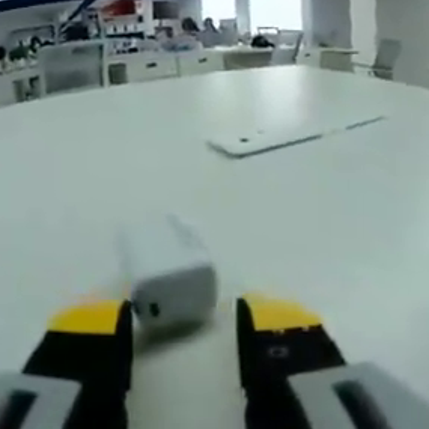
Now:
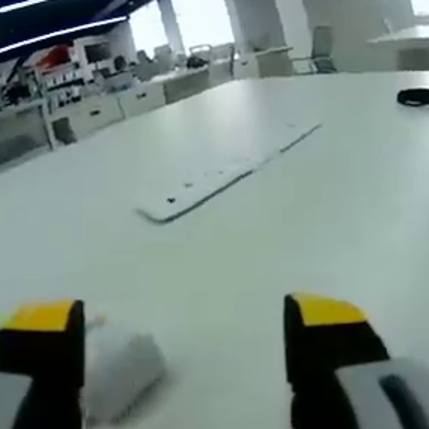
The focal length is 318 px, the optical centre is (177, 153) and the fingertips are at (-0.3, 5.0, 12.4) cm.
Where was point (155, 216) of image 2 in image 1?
[228, 149]
